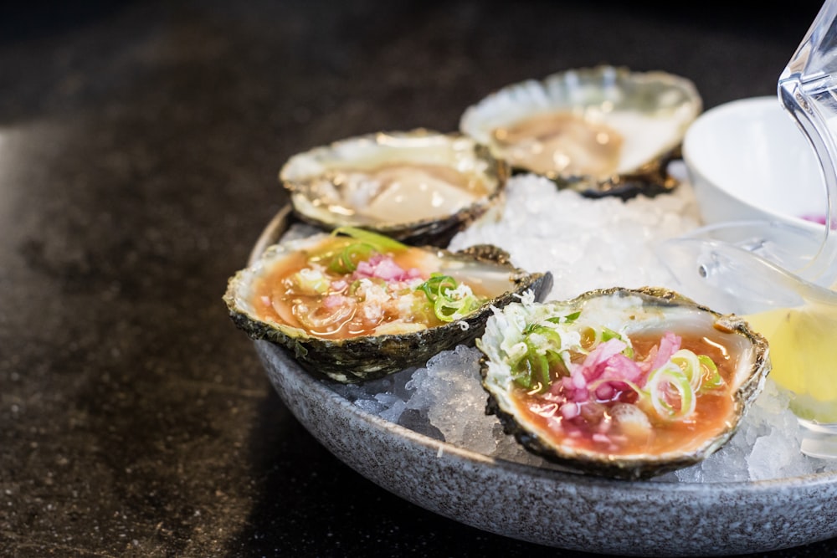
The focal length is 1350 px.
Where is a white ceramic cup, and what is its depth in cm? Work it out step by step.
Pixel: (753, 166)
Endpoints: (691, 125), (825, 211)
Span in the image = √((825 - 691)² + (211 - 125)²) = 159 px
Real span ≈ 5.7 cm
Distance = focal length · real span / span in the image = 1350 · 5.7 / 159 = 48.4 cm
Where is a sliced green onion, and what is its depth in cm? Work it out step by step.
Pixel: (372, 238)
Endpoints: (335, 228), (407, 248)
Span in the image = √((407 - 335)² + (248 - 228)²) = 75 px
Real span ≈ 2.4 cm
Distance = focal length · real span / span in the image = 1350 · 2.4 / 75 = 43.2 cm
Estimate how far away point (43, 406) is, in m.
0.47
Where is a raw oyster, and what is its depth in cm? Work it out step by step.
Pixel: (372, 301)
Endpoints: (228, 306), (547, 291)
Span in the image = √((547 - 228)² + (306 - 291)²) = 319 px
Real span ≈ 9.6 cm
Distance = focal length · real span / span in the image = 1350 · 9.6 / 319 = 40.6 cm
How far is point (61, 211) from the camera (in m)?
0.59
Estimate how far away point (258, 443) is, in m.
0.45
